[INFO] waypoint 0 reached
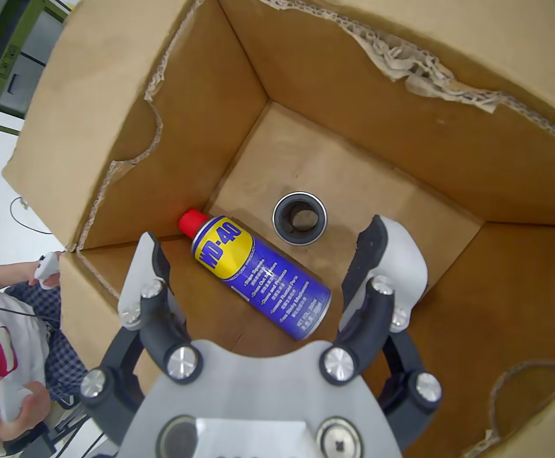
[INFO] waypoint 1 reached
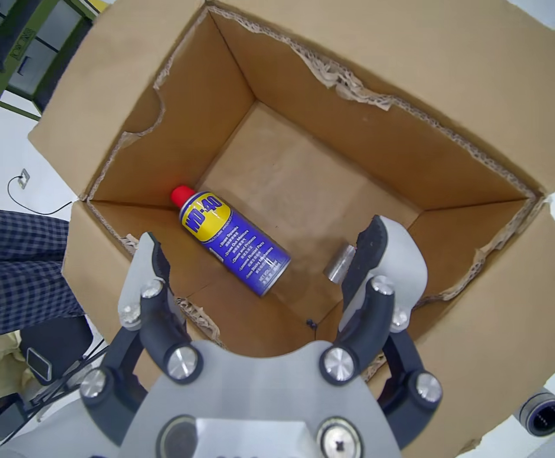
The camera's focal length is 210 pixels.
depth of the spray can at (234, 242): 25.7 cm
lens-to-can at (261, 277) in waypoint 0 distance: 21.1 cm
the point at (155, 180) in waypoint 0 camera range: 18.8 cm
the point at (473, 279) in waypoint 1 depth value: 12.4 cm
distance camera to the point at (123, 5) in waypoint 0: 13.7 cm
